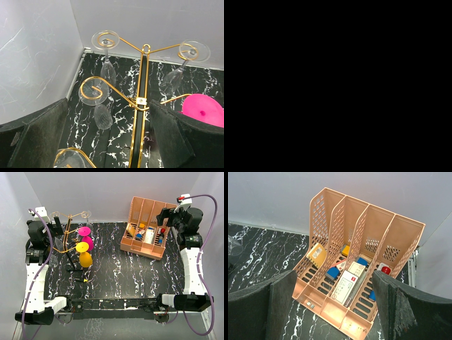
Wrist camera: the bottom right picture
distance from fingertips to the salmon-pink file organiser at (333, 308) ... 38.1 cm.
